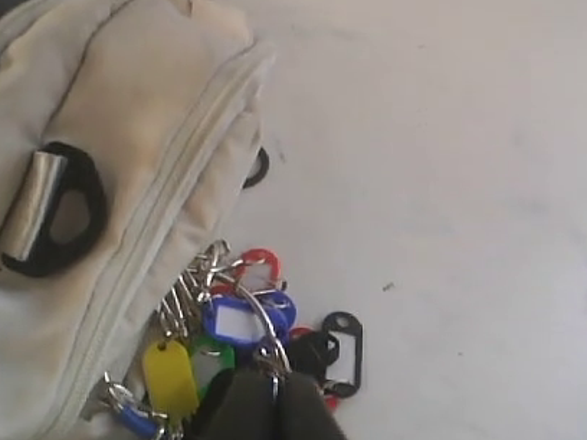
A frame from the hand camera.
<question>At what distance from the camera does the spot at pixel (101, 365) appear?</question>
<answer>Around 24.3 cm.</answer>
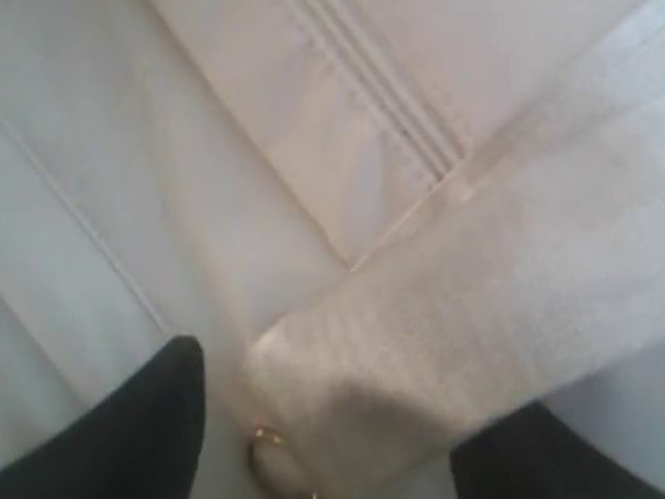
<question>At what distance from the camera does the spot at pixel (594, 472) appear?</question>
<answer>Around 7.9 cm.</answer>
